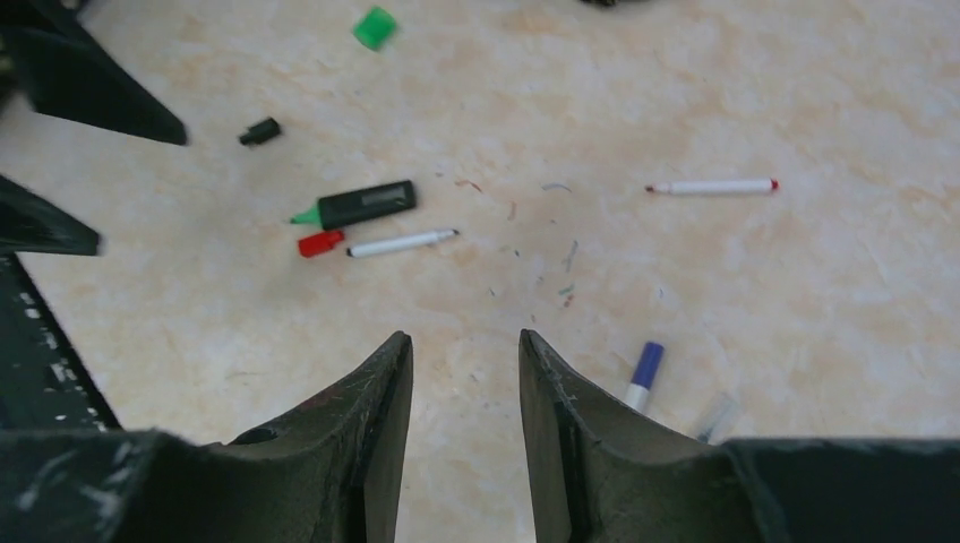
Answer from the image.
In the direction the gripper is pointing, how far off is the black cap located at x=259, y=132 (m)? 0.269 metres in the pointing direction.
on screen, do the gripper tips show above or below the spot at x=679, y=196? In the image, the gripper tips are below the spot at x=679, y=196.
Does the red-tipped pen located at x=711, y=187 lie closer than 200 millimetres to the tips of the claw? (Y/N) N
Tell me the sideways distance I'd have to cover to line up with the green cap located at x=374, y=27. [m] 0.085 metres left to line up with the green cap located at x=374, y=27.
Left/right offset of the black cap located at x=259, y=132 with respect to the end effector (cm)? Close to 17.7 centimetres left.
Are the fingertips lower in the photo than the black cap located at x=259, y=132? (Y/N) Y.
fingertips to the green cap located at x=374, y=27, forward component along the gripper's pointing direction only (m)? 0.346 metres ahead.
